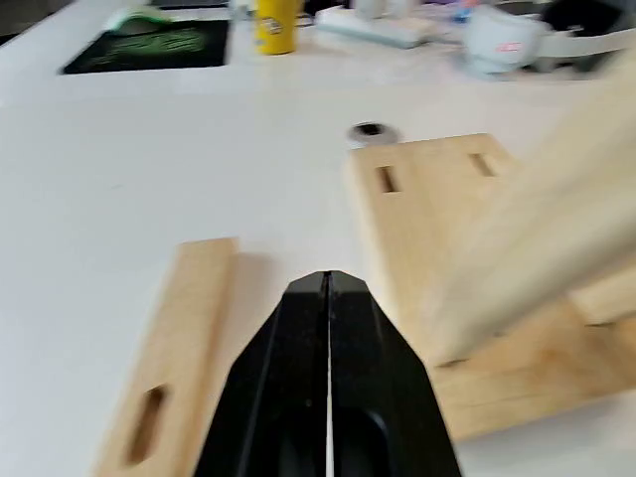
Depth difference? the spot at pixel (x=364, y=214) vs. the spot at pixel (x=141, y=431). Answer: Something like 0.098 m.
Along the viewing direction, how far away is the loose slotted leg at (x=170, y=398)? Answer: About 0.141 m.
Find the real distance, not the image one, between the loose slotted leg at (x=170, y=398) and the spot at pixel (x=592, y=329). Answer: The distance is about 0.223 m.
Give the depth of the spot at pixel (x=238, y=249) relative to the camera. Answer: That's 0.228 m.
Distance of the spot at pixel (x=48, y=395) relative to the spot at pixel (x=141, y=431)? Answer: Around 0.070 m, point to point.
